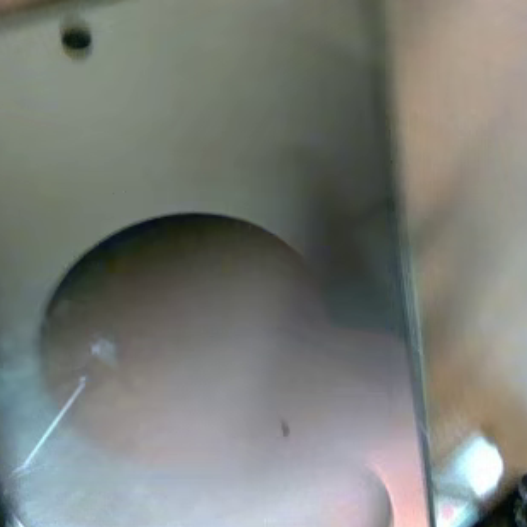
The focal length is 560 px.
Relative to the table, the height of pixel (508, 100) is 0.0 centimetres.
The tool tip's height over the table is 12.4 centimetres.
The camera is 16.4 centimetres above the table.
